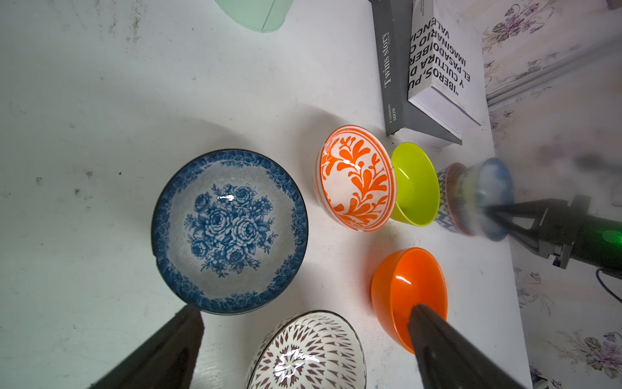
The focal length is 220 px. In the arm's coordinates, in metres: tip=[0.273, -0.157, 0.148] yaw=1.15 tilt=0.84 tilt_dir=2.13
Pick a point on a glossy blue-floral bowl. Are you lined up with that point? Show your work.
Glossy blue-floral bowl: at (230, 223)
Where the gripper would land, going straight down: (236, 276)
Offset right in the image ≈ -0.005 m
Offset up in the image ≈ 0.044 m
Image right, in the arm's axes = (cos(yaw), sin(yaw)) = (cos(1.15), sin(1.15)) = (0.408, 0.913)
Image up, in the arm's axes = (-sin(yaw), cos(yaw)) = (-0.913, 0.408)
Move = offset right × image right + offset up × image up = -0.005 × (0.408, 0.913) + 0.044 × (-0.913, 0.408) = (-0.042, 0.013) m
New position = tip + move = (0.273, -0.157) + (-0.042, 0.013) = (0.231, -0.144) m
Length of the move = √((-0.042)² + 0.013²) = 0.044 m
Lined up (within 0.02 m)? 0.044 ≥ 0.02, so no
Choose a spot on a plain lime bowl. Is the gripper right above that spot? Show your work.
Plain lime bowl: at (418, 201)
Where the gripper would land, going straight down: (236, 276)
Offset right in the image ≈ 0.272 m
Offset up in the image ≈ 0.083 m
Image right, in the arm's axes = (cos(yaw), sin(yaw)) = (cos(1.15), sin(1.15)) = (0.408, 0.913)
Image up, in the arm's axes = (-sin(yaw), cos(yaw)) = (-0.913, 0.408)
Move = offset right × image right + offset up × image up = 0.272 × (0.408, 0.913) + 0.083 × (-0.913, 0.408) = (0.035, 0.282) m
New position = tip + move = (0.273, -0.157) + (0.035, 0.282) = (0.308, 0.125) m
Length of the move = √(0.035² + 0.282²) = 0.284 m
Lined up (within 0.02 m)? 0.284 ≥ 0.02, so no
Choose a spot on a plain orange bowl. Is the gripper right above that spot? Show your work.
Plain orange bowl: at (409, 280)
Where the gripper would land, going straight down: (236, 276)
Offset right in the image ≈ 0.238 m
Offset up in the image ≈ -0.024 m
Image right, in the arm's axes = (cos(yaw), sin(yaw)) = (cos(1.15), sin(1.15)) = (0.408, 0.913)
Image up, in the arm's axes = (-sin(yaw), cos(yaw)) = (-0.913, 0.408)
Move = offset right × image right + offset up × image up = 0.238 × (0.408, 0.913) + (-0.024) × (-0.913, 0.408) = (0.119, 0.208) m
New position = tip + move = (0.273, -0.157) + (0.119, 0.208) = (0.392, 0.051) m
Length of the move = √(0.119² + 0.208²) = 0.240 m
Lined up (within 0.02 m)? 0.240 ≥ 0.02, so no
